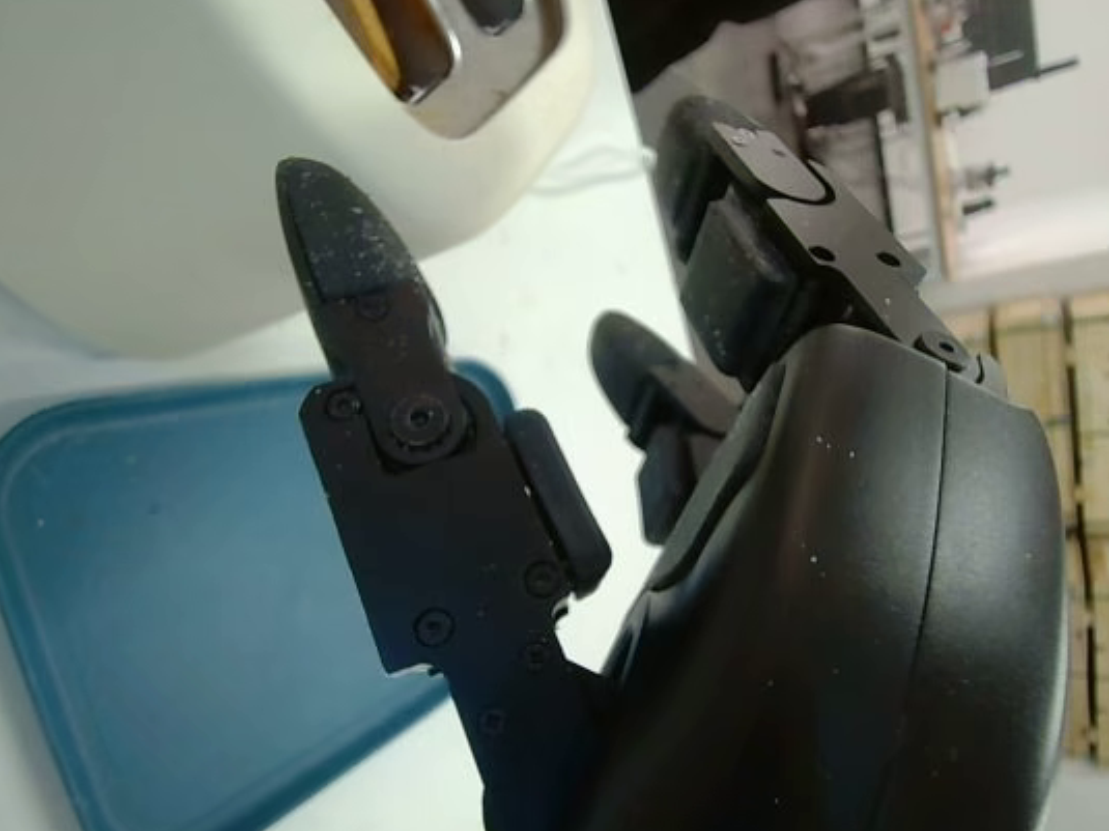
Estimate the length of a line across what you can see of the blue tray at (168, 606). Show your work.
Real size ≈ 15.2 cm
Edge pixels: (120, 395), (285, 813)
Size in pixels = √((285 − 120)² + (813 − 395)²) = 449 px
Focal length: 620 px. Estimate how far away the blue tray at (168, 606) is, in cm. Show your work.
Depth = focal length × real size / size in pixels = 620 × 15.2 / 449 = 21.0 cm
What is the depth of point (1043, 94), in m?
2.725
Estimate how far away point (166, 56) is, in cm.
10.2
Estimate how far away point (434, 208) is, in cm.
12.3
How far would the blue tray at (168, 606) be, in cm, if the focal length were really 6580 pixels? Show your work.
Depth = focal length × real size / size in pixels = 6580 × 15.2 / 449 = 222.8 cm
